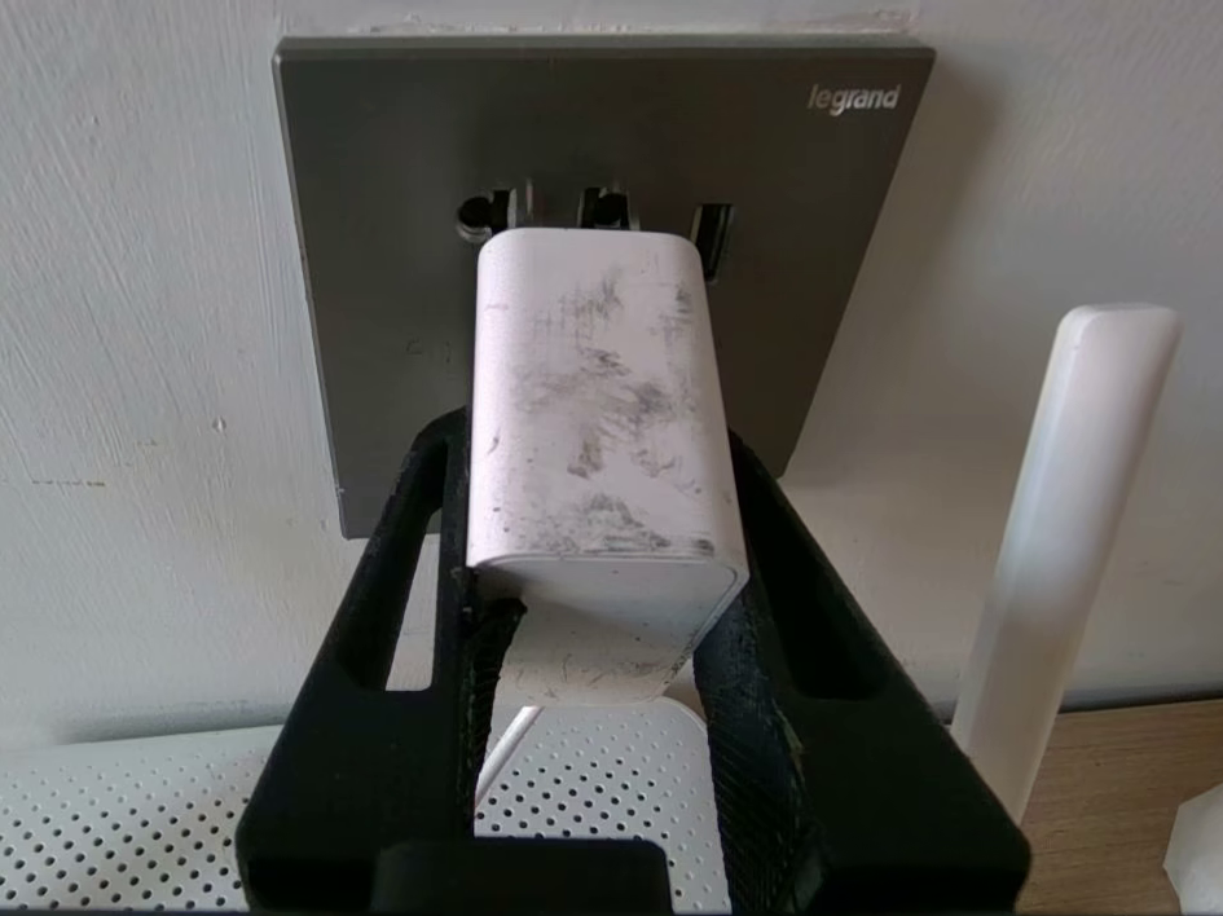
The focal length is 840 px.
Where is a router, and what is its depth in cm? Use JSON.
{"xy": [65, 802], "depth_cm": 20.0}
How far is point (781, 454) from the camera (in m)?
0.165
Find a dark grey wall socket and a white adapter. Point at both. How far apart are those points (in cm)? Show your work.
Dark grey wall socket: pixel (608, 118), depth ≈ 11.5 cm
White adapter: pixel (602, 428), depth ≈ 9.8 cm
Difference in the image plane ≈ 4.4 cm
Depth difference = 11.5 - 9.8 = 1.7 cm
Distance = √(difference in the image plane² + depth difference²) = √(4.4² + 1.7²) = 4.7 cm
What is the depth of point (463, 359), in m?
0.140
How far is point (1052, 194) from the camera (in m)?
0.141
